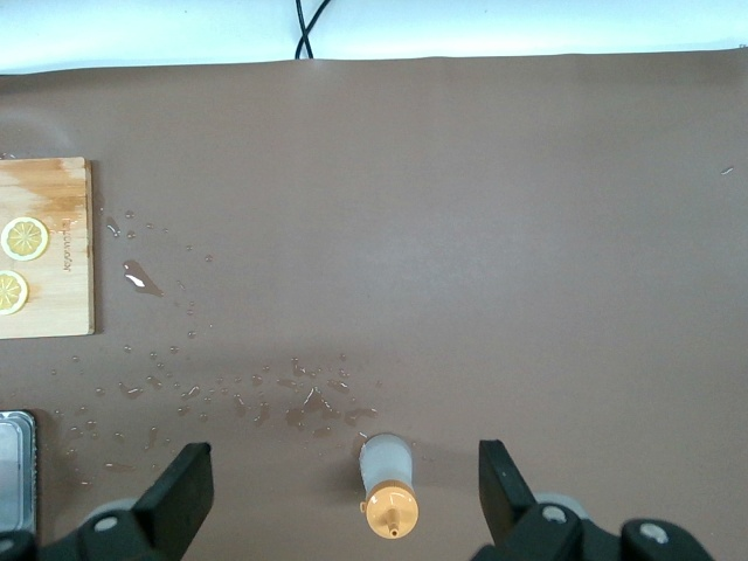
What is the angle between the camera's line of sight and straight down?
3 deg
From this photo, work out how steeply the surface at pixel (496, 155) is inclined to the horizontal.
0 deg
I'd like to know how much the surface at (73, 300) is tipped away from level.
2 deg
